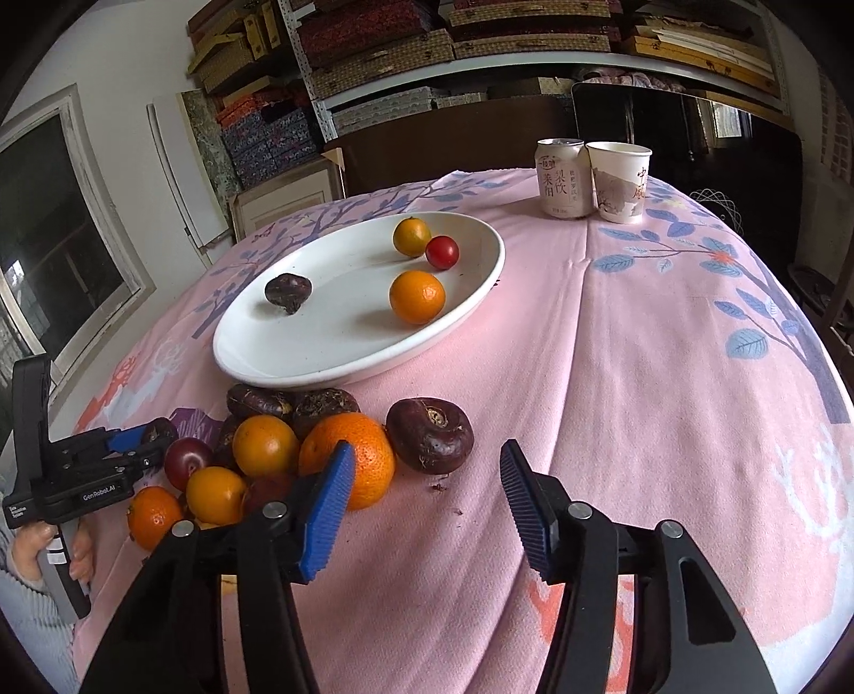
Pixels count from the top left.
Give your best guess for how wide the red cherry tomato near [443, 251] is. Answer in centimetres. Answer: 2.9 centimeters
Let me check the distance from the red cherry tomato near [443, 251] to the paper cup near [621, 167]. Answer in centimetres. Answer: 20.5 centimeters
